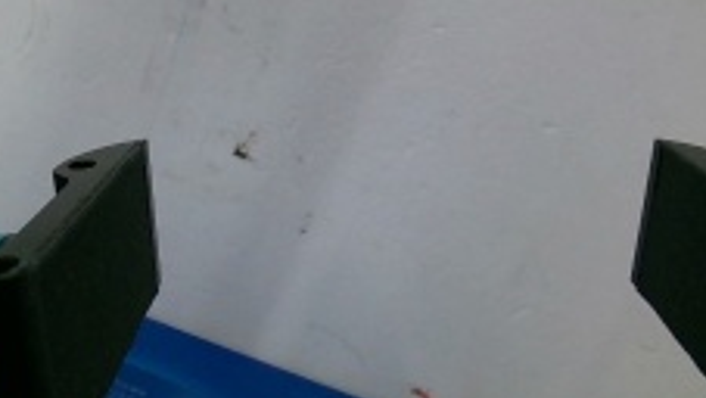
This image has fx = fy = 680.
**Question:** Quick sanity check: the spot at pixel (116, 185) more than 4 cm out from the camera?
[a] No [b] Yes
**Answer:** b

**Question:** The spot at pixel (564, 222) — depth?
[a] 28.9 cm [b] 13.5 cm
**Answer:** a

**Question:** Work out which of the spot at pixel (135, 296) and the spot at pixel (480, 287) is closer to the camera.
[a] the spot at pixel (480, 287) [b] the spot at pixel (135, 296)
**Answer:** b

